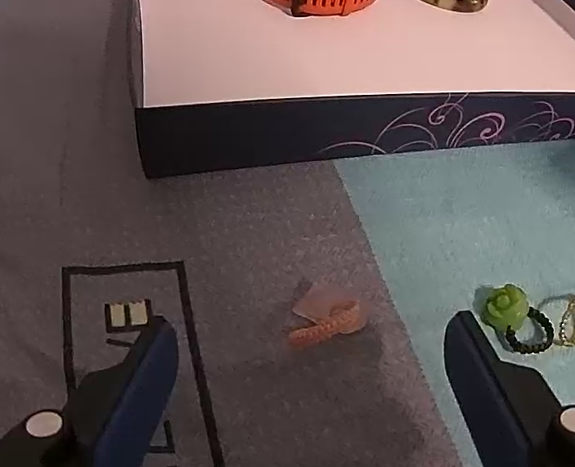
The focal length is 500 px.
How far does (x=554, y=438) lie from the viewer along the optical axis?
2.73 inches

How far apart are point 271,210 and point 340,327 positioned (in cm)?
5.0

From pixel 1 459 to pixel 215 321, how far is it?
86mm

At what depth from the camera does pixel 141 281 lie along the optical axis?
0.499ft

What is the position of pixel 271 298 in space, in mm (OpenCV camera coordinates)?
(-5, 20, 155)

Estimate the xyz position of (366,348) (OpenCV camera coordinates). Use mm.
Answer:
(23, 35, 146)

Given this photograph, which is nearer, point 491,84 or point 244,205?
point 244,205

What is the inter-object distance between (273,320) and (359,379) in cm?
3.1

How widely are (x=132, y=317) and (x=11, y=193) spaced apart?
0.071 metres

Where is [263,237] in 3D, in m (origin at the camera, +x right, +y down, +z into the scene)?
(-0.008, 0.001, 0.169)

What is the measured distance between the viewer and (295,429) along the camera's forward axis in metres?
0.129

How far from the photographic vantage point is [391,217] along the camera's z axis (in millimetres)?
180

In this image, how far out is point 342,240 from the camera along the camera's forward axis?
17.1 centimetres

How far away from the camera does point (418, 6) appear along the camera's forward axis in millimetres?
287

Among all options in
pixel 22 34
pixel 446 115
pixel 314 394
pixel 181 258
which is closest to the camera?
pixel 314 394

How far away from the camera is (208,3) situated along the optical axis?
0.260m

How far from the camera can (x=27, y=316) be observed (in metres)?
0.138

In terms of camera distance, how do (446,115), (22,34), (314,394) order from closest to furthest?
(314,394) → (446,115) → (22,34)

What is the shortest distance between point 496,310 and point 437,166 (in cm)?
7.2

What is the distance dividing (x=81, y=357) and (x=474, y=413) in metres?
0.105

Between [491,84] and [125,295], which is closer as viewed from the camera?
[125,295]

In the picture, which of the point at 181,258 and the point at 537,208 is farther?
the point at 537,208

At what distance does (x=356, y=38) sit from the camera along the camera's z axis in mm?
251
